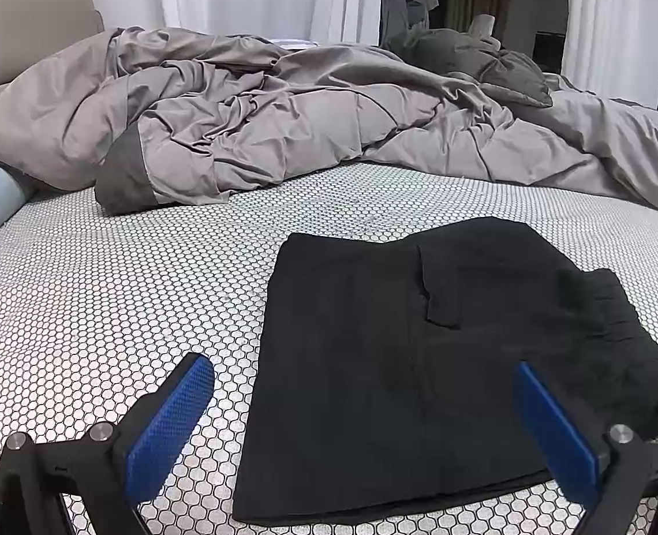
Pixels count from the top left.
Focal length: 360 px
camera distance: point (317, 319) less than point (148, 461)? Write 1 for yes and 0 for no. 0
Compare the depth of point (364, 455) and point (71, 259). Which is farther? point (71, 259)
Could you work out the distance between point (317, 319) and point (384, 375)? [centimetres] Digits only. 7.6
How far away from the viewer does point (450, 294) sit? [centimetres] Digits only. 30.3
